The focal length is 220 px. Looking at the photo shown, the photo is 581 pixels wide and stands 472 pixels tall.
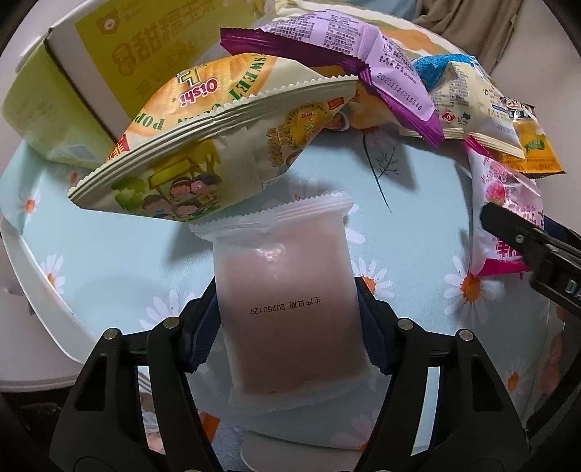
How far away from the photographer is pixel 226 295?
10.3 cm

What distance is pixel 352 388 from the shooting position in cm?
10.4

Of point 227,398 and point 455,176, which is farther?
point 455,176

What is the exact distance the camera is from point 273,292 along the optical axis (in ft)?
0.337

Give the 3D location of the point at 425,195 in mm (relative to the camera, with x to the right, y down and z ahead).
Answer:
(111, -24, 158)

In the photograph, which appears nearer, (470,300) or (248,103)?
(248,103)

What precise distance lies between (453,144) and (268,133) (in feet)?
0.695

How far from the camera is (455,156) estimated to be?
17.6 centimetres

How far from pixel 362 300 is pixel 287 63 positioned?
0.377ft

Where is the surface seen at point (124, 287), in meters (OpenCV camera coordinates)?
(-0.118, 0.045, 0.123)

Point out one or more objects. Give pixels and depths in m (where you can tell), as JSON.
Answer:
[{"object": "daisy tablecloth", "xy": [108, 254], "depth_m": 0.130}, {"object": "yellow-green box", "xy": [73, 90]}, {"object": "corn-puff bag", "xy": [217, 145], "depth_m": 0.083}, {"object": "frosted pink pouch", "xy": [286, 309], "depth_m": 0.100}]

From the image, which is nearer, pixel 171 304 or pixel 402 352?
pixel 402 352

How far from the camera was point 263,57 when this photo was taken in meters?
0.082

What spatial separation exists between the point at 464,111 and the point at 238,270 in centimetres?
21.3

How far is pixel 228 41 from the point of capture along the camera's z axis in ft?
0.327

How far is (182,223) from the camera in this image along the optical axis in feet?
0.462

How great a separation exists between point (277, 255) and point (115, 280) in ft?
0.413

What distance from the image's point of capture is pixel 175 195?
3.59 inches
